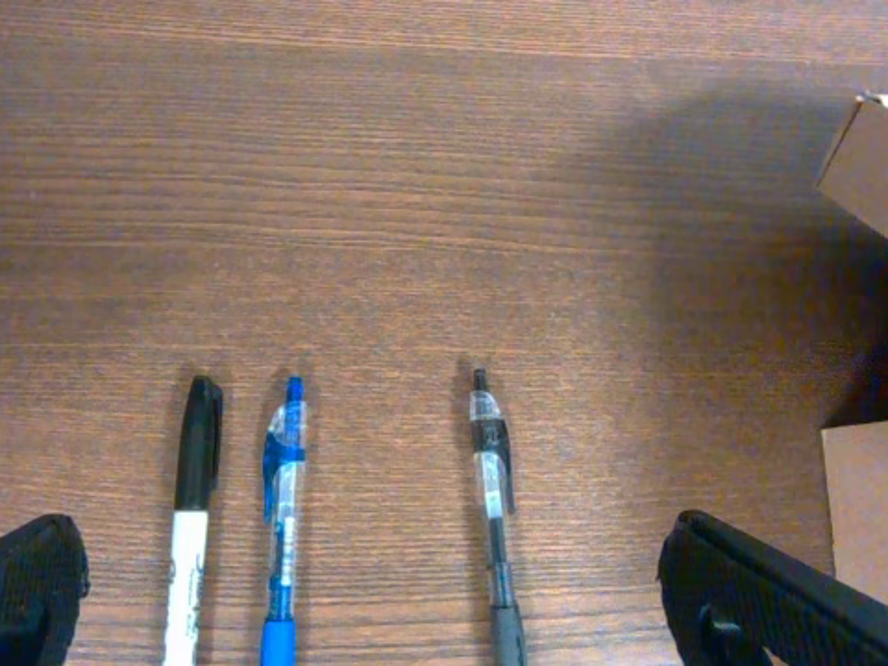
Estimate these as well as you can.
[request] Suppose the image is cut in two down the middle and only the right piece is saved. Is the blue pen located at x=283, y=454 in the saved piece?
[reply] no
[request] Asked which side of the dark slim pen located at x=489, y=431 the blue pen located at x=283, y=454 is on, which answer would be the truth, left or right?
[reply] left
